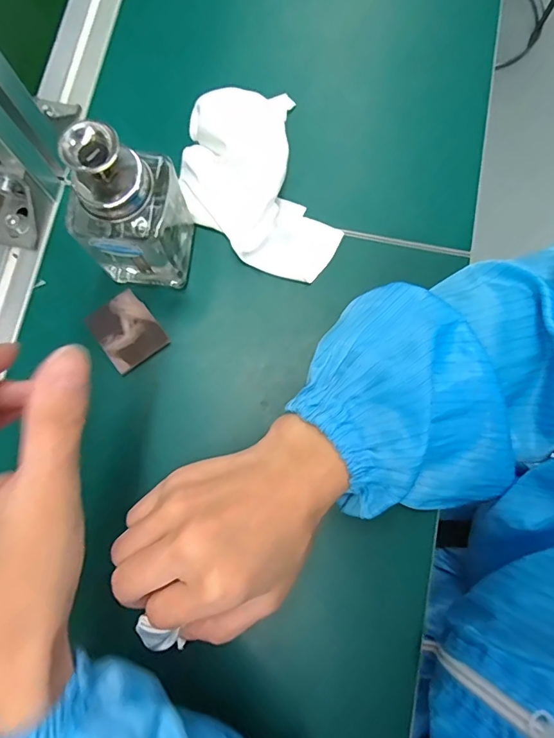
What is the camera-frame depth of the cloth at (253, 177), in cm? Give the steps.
Edge pixels: (224, 88), (296, 281)
Physical size across the line of sight ≈ 14.2 cm
Size in pixels = √((296 - 224)² + (281 - 88)²) = 206 px
Focal length ≈ 460 px
Distance from the camera = focal length · physical size / size in pixels = 460 · 14.2 / 206 = 31.7 cm
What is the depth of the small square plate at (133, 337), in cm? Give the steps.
Edge pixels: (105, 303), (146, 360)
Physical size across the line of sight ≈ 4.7 cm
Size in pixels = √((146 - 105)² + (360 - 303)²) = 70 px
Distance from the camera = focal length · physical size / size in pixels = 460 · 4.7 / 70 = 30.9 cm
